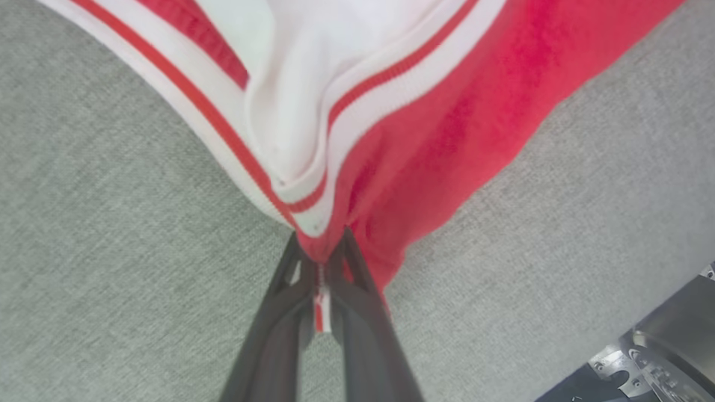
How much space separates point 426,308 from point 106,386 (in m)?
0.127

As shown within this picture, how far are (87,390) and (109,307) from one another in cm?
3.9

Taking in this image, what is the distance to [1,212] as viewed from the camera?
0.111 metres

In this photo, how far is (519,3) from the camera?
0.113 metres

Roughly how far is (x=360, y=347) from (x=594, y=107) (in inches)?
4.82

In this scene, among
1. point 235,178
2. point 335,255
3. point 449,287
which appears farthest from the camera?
point 449,287

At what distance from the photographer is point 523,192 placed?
0.138m

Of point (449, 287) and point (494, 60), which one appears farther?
point (449, 287)

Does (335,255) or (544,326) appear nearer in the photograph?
(335,255)

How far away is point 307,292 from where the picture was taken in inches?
3.11

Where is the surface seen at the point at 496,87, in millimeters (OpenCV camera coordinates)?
(45, -37, 120)

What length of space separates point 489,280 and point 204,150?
0.117 meters

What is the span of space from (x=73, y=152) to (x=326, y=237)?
8.5 cm

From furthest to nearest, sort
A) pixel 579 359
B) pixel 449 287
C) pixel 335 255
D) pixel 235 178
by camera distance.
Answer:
pixel 579 359, pixel 449 287, pixel 235 178, pixel 335 255

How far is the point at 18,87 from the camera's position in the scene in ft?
0.339

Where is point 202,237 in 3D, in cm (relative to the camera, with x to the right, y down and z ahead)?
(-5.3, 1.3, 12.1)

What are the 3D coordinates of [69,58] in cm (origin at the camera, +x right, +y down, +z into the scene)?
(-8.6, -4.3, 10.4)

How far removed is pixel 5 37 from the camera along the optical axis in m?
0.100

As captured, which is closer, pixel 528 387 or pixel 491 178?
pixel 491 178

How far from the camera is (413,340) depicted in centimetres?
14.9

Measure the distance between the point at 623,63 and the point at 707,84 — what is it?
4.2 cm

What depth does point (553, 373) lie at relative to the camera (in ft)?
0.564

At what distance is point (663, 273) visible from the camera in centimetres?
16.5
